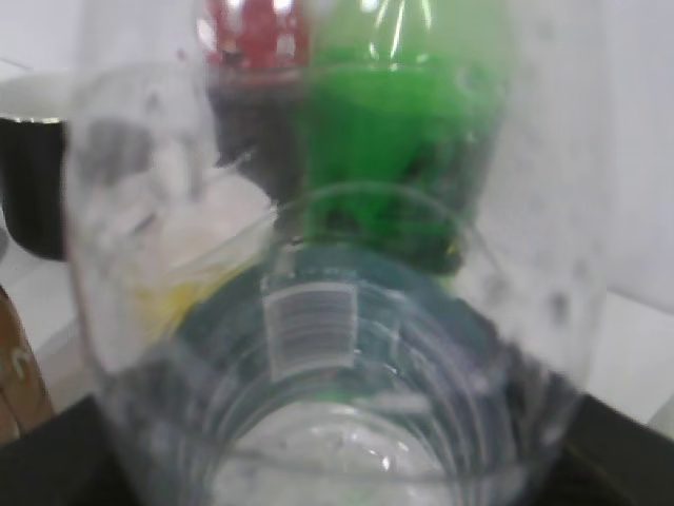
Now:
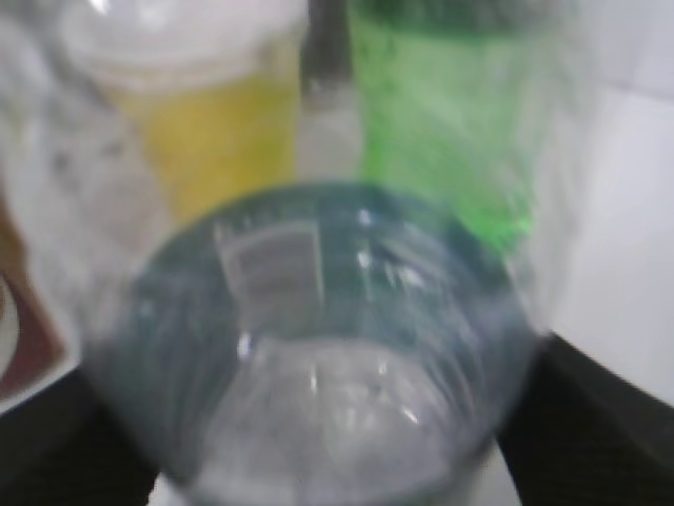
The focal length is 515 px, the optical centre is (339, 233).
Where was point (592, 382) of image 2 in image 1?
on the gripper
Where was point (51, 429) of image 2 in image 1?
on the gripper
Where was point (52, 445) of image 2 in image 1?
on the gripper
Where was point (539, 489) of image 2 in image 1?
on the gripper
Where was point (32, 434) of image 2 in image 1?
on the gripper
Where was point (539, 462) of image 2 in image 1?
on the gripper
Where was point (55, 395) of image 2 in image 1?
on the gripper
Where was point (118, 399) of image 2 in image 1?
on the gripper
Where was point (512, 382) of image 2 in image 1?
on the gripper
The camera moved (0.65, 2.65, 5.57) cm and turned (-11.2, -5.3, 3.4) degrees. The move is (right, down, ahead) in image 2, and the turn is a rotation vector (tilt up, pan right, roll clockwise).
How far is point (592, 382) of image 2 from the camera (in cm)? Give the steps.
Match in image 1: it moves with the camera, so can't triangulate
Estimated depth ≈ 8.3 cm
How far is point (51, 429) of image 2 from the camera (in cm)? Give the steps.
Match in image 1: it moves with the camera, so can't triangulate
Estimated depth ≈ 7.3 cm
